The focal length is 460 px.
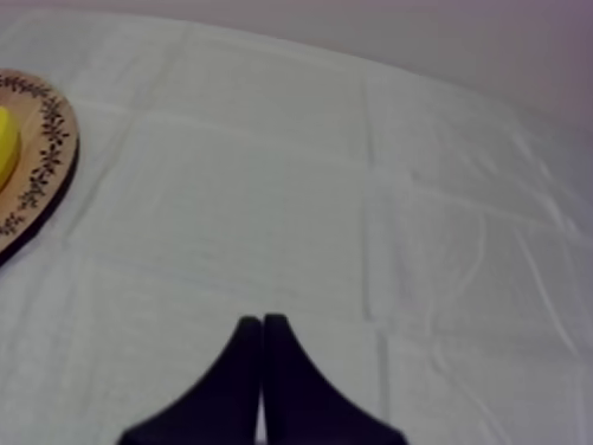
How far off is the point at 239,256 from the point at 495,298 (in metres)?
0.225

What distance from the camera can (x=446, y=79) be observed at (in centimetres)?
63.3

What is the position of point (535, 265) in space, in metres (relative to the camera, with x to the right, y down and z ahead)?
(0.242, 0.043, 0.419)

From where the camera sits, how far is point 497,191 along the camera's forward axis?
19.07 inches

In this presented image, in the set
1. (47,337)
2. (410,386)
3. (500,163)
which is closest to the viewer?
(47,337)

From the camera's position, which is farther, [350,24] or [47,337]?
[350,24]

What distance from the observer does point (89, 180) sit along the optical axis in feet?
1.113

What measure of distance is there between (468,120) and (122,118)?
428 mm

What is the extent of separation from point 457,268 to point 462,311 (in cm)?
4.6

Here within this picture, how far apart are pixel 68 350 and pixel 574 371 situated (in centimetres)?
40.7

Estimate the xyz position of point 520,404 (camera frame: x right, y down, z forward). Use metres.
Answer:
(0.177, 0.142, 0.311)

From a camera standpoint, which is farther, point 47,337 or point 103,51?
point 103,51

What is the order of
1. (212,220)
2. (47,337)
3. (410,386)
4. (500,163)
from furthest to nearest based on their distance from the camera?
(500,163) → (212,220) → (410,386) → (47,337)

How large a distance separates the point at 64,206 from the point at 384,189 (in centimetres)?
28.0

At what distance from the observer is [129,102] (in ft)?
1.376

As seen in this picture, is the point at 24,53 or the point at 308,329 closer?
the point at 308,329

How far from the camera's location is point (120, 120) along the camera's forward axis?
397mm

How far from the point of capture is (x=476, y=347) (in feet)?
1.105

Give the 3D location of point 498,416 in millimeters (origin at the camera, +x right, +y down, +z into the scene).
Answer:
(153, 144, 299)

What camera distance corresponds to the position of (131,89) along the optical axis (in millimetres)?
434

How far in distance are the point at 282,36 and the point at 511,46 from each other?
1.111 feet

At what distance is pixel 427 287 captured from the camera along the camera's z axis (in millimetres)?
362

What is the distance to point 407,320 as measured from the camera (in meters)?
0.336
